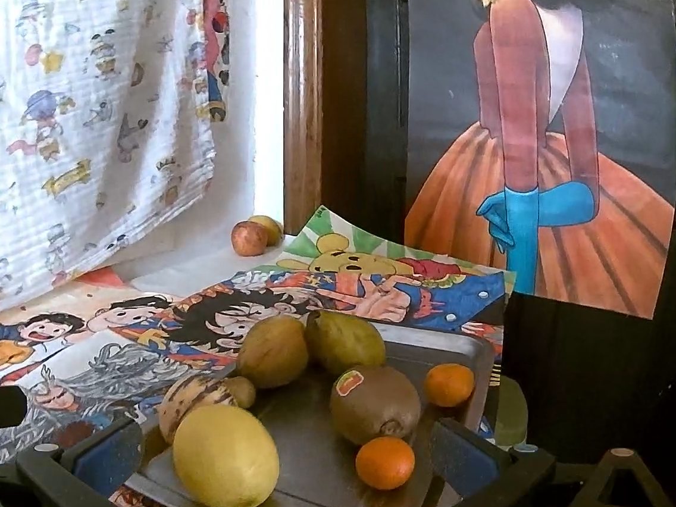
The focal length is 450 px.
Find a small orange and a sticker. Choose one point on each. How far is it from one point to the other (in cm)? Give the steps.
Small orange: at (385, 463), depth: about 23.3 cm
Sticker: at (350, 383), depth: about 27.6 cm
Gap across the image: about 4.2 cm
Depth gap = 27.6 - 23.3 = 4.3 cm
Straight-line distance = sqrt(gap across the image^2 + depth gap^2) = sqrt(4.2^2 + 4.3^2) = 6.0 cm
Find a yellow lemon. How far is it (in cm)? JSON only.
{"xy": [225, 458], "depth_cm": 21.1}
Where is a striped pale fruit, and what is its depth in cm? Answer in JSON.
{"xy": [195, 398], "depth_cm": 25.8}
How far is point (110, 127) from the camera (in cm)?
50.0
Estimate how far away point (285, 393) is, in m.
0.347
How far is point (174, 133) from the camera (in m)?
0.600
